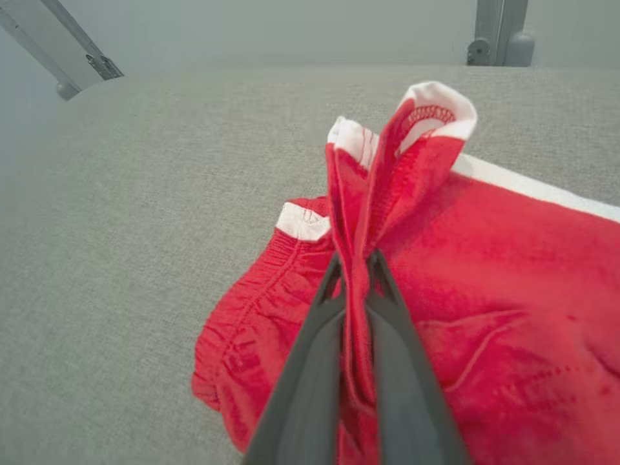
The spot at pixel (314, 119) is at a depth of 269 millimeters.
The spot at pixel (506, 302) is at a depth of 123 millimeters.
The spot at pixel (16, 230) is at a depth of 321 millimeters.
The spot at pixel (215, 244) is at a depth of 228 millimeters.
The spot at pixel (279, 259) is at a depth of 164 millimeters.
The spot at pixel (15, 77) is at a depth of 697 millimeters.
